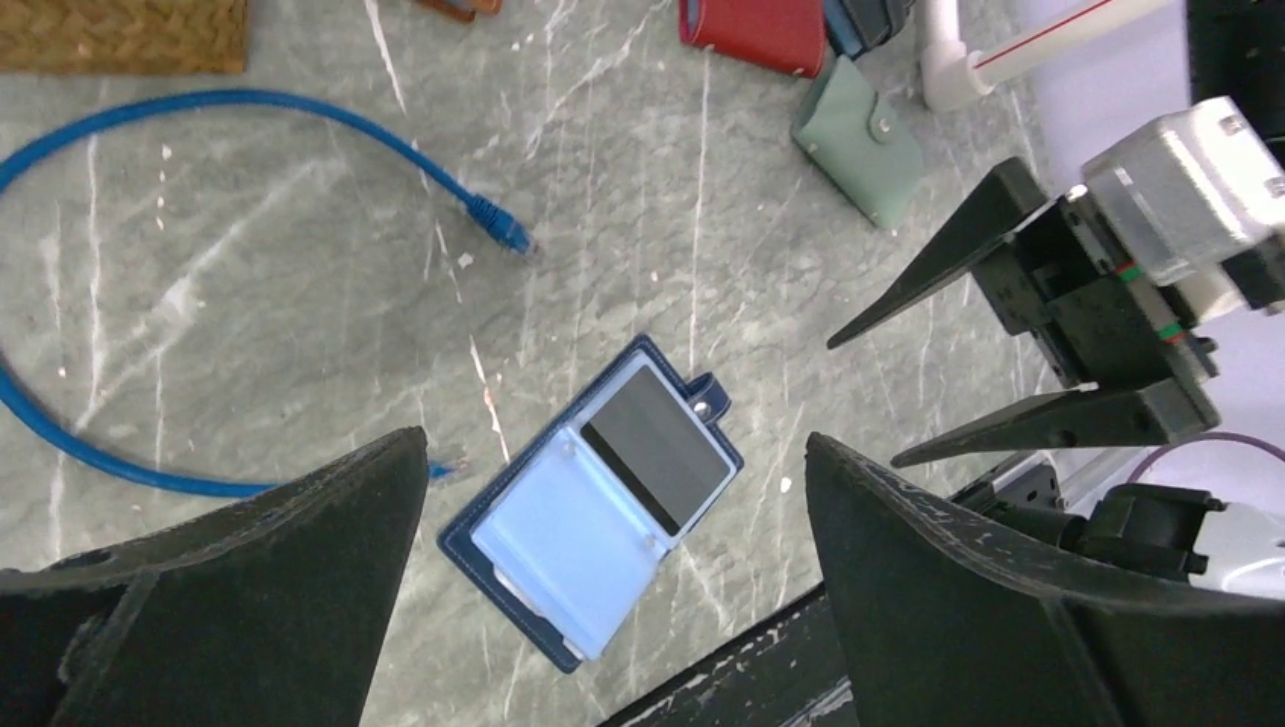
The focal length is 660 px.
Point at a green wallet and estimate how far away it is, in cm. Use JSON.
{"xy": [849, 132], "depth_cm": 45.3}
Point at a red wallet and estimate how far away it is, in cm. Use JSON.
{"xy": [764, 31], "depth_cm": 41.3}
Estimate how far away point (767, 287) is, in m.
0.43
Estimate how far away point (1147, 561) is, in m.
0.40
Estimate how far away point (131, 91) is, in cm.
26.0
